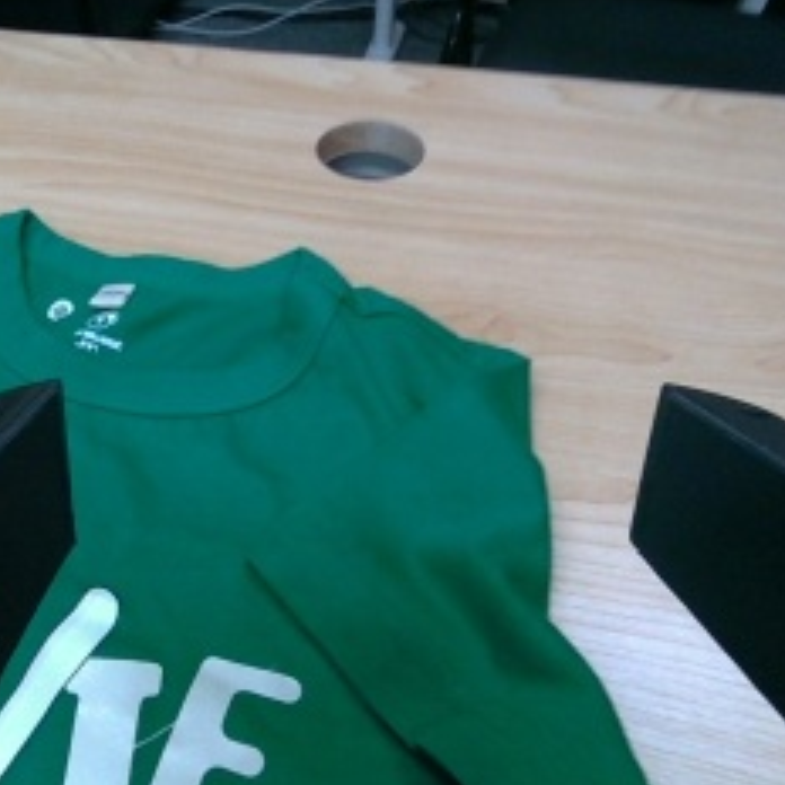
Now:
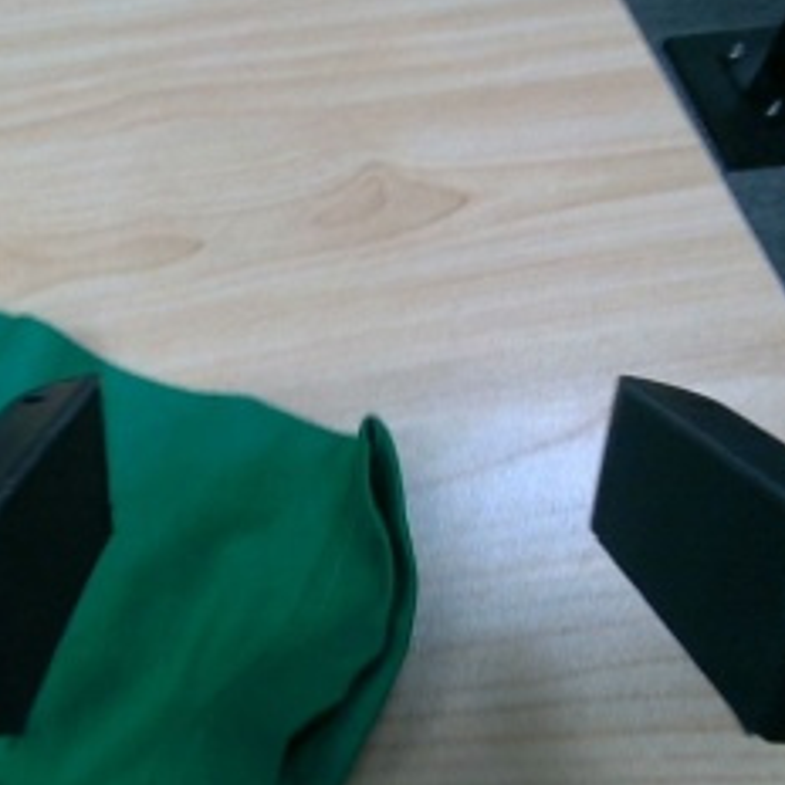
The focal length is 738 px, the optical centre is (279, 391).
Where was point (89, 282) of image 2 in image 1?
[585, 359]
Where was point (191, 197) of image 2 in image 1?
[658, 321]
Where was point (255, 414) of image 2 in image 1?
hidden
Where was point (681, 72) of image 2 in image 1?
out of view
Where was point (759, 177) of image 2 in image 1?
out of view
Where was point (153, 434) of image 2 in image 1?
hidden
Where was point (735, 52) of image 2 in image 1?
out of view
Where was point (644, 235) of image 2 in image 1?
out of view
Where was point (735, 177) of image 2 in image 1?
out of view
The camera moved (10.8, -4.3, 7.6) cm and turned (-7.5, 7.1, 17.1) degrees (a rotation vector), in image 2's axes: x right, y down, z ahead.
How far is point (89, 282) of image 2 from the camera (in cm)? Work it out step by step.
Same point in image 1: (585, 359)
Lens distortion: small
With the camera's turn undone = (585, 359) rotated by (7.5, -7.1, -17.1) degrees = (453, 192)
Disparity in x = 453 − 89 = 364 px
Pixels from centre = 453 − 279 = 174 px
Depth = (focal length × move right − pixels from centre × move ahead) ÷ disparity = (738 × 10.8 − 174 × 7.6) ÷ 364 = (7970.4 − 1322.4) ÷ 364 = 6648 ÷ 364 = 18.3 cm
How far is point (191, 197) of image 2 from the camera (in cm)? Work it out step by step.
Same point in image 1: (658, 321)
Lens distortion: small
With the camera's turn undone = (658, 321) rotated by (7.5, -7.1, -17.1) degrees = (509, 135)
Disparity in x = 509 − 191 = 318 px
Pixels from centre = 509 − 279 = 230 px
Depth = (focal length × move right − pixels from centre × move ahead) ÷ disparity = (738 × 10.8 − 230 × 7.6) ÷ 318 = (7970.4 − 1748) ÷ 318 = 6222.4 ÷ 318 = 19.6 cm
